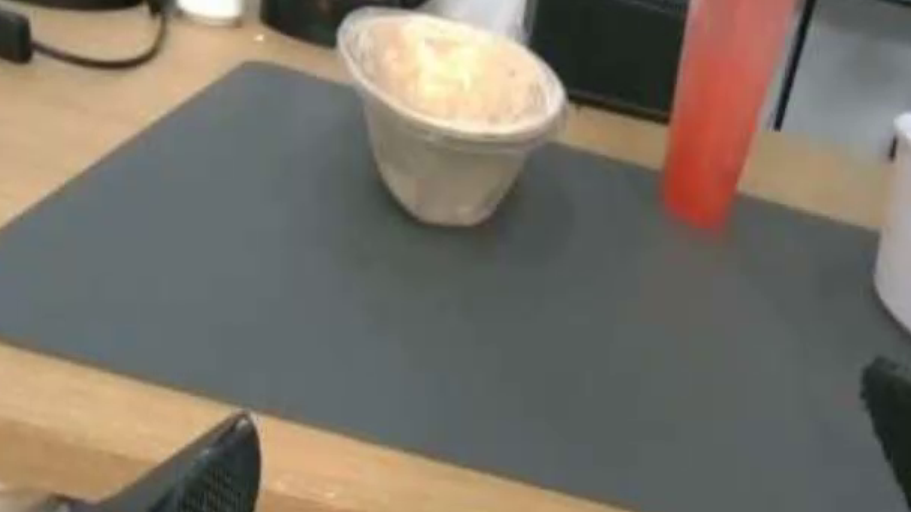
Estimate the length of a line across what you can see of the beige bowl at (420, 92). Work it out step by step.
Real size ≈ 14.8 cm
Edge pixels: (341, 27), (519, 172)
Apparent size = sqrt((519 - 341)^2 + (172 - 27)^2) = 230 px
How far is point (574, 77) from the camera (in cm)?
77.7
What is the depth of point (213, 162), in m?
0.48
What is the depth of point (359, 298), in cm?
39.4
